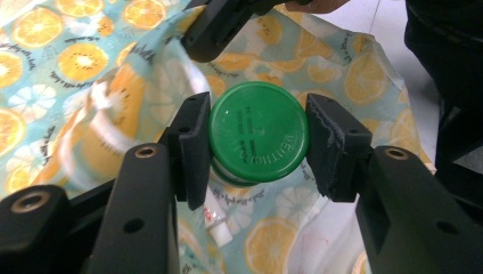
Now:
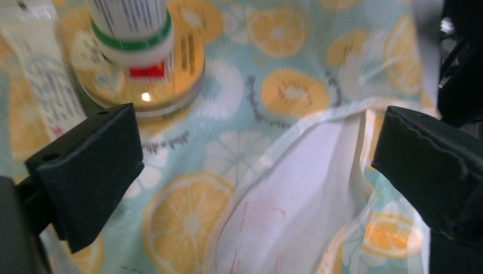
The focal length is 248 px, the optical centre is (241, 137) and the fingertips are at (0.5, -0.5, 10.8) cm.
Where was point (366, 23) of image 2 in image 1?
[377, 115]
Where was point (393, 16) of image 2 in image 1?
[396, 112]
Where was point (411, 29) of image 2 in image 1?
[409, 118]
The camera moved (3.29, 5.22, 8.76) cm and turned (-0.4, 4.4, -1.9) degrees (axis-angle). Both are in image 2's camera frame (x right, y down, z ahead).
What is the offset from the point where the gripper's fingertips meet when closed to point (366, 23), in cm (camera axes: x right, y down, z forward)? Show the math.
In image 1: (377, 115)
Lens distortion: small
With the camera's turn undone = (377, 115) rotated by (0.4, -4.4, 1.9) degrees = (354, 118)
Shift in y = 118 − 23 = 95 px
Pixels from centre = 118 − 137 = -19 px
Depth = (focal length × move down − pixels from centre × move ahead) / shift = (248 × 5.22 − (-19) × 8.76) / 95 = (1294.56 − (-166.44)) / 95 = 1461 / 95 = 15.4 cm
Right of the camera = (x − centre x) × depth / focal length = (366 − 241) × 15.4 / 248 = 7.8 cm
Down from the camera = (y − centre y) × depth / focal length = (23 − 137) × 15.4 / 248 = -7.1 cm
From the fingertips = (right, down, depth) − fingertips = (7.8, -7.1, 15.4) − (0.5, -0.5, 10.8) = (7.3, -6.6, 4.6) cm
Between the fingers? no
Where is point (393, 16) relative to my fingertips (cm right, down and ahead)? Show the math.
In image 1: (396, 112)
Lens distortion: small
With the camera's turn undone = (396, 112) rotated by (0.4, -4.4, 1.9) degrees = (371, 116)
Shift in y = 116 − 16 = 100 px
Pixels from centre = 116 − 137 = -21 px
Depth = (focal length × move down − pixels from centre × move ahead) / shift = (248 × 5.22 − (-21) × 8.76) / 100 = (1294.56 − (-183.96)) / 100 = 1478.52 / 100 = 14.8 cm
Right of the camera = (x − centre x) × depth / focal length = (393 − 241) × 14.8 / 248 = 9.1 cm
Down from the camera = (y − centre y) × depth / focal length = (16 − 137) × 14.8 / 248 = -7.2 cm
From the fingertips = (right, down, depth) − fingertips = (9.1, -7.2, 14.8) − (0.5, -0.5, 10.8) = (8.6, -6.7, 4.0) cm
Between the fingers? no
